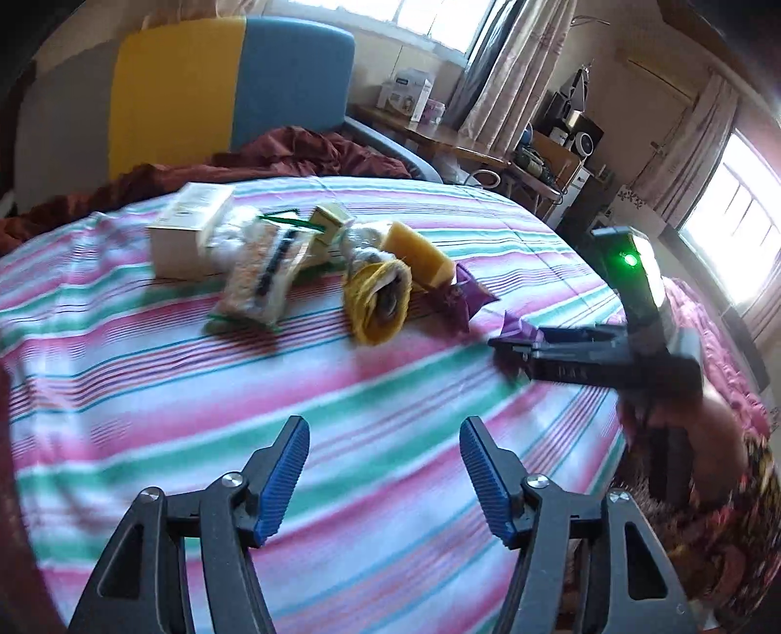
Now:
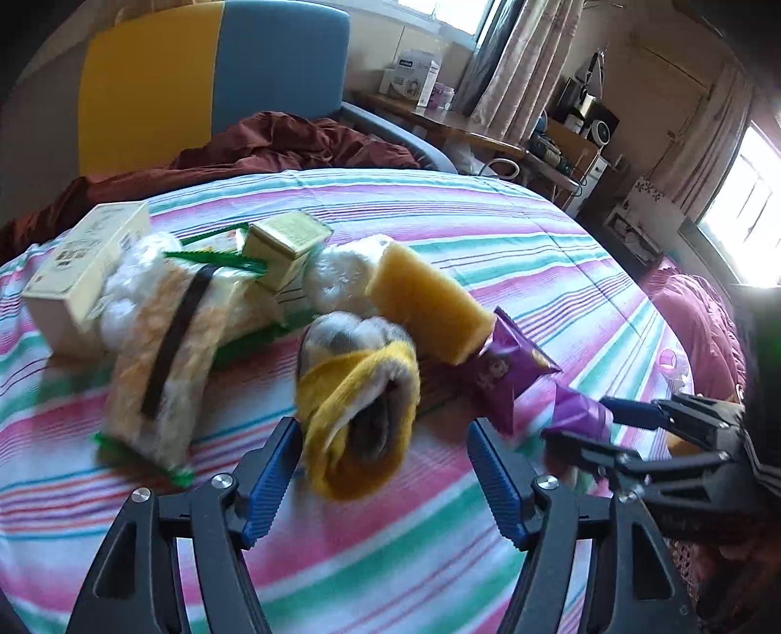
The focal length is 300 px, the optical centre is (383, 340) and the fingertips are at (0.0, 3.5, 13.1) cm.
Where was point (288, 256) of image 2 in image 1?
[336, 224]
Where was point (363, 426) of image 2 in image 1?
[384, 295]
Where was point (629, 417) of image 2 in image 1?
[560, 338]
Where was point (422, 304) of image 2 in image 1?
[411, 253]
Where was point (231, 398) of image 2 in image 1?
[301, 301]
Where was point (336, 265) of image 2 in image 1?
[360, 234]
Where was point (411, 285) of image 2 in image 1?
[405, 243]
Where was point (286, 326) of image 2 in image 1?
[333, 266]
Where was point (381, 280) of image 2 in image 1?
[389, 241]
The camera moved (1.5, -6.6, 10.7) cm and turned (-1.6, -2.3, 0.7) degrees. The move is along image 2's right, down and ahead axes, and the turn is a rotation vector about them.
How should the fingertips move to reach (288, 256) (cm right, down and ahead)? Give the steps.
Same point in image 1: (336, 224)
Lens distortion: small
With the camera's turn undone = (336, 224) rotated by (1.6, 2.3, -0.7) degrees = (346, 215)
Shift in x = 346 - 288 = 58 px
Pixels from centre = 346 - 383 = -37 px
Depth = (focal length · move right - pixels from centre · move ahead) / shift = (300 · 1.5 - (-37) · 10.7) / 58 = (450 - (-395.9)) / 58 = 845.9 / 58 = 14.6 cm
Right of the camera ≈ -4.9 cm
Down from the camera ≈ -4.4 cm
From the fingertips = (right, down, depth) - fingertips = (-4.9, -4.4, 14.6) - (0.0, 3.5, 13.1) = (-4.9, -7.9, 1.5) cm
Between the fingers? no
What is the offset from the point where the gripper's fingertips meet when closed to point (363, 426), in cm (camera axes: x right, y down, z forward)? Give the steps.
Same point in image 1: (384, 295)
Lens distortion: small
With the camera's turn undone = (384, 295) rotated by (1.6, 2.3, -0.7) degrees = (395, 286)
Shift in y = 286 - 426 = -140 px
Pixels from centre = 286 - 340 = -54 px
Depth = (focal length · move down - pixels from centre · move ahead) / shift = (300 · (-6.6) - (-54) · 10.7) / (-140) = (-1980 - (-577.8)) / (-140) = -1402.2 / (-140) = 10.0 cm
Right of the camera = (x - centre x) · depth / focal length = (363 - 383) · 10.0 / 300 = -0.7 cm
Down from the camera = (y - centre y) · depth / focal length = (426 - 340) · 10.0 / 300 = 2.9 cm
From the fingertips = (right, down, depth) - fingertips = (-0.7, 2.9, 10.0) - (0.0, 3.5, 13.1) = (-0.7, -0.6, -3.1) cm
Between the fingers? maybe
